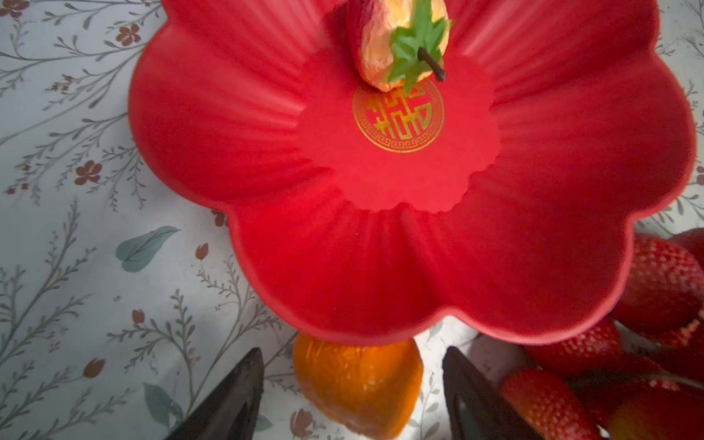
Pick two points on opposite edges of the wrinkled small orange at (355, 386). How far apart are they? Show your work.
Physical size ≈ 4.5 cm
Edges: (299, 384), (419, 390)
Size in pixels = √((419 − 299)² + (390 − 384)²) = 120 px
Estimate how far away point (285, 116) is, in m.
0.15
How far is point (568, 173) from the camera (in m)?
0.14
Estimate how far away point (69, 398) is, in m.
0.12
